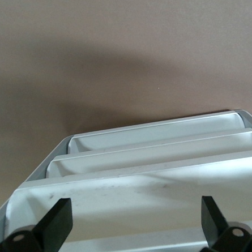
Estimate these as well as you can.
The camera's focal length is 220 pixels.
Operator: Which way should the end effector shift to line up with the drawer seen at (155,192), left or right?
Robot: right
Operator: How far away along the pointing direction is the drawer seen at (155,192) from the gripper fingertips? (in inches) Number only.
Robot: 1.7
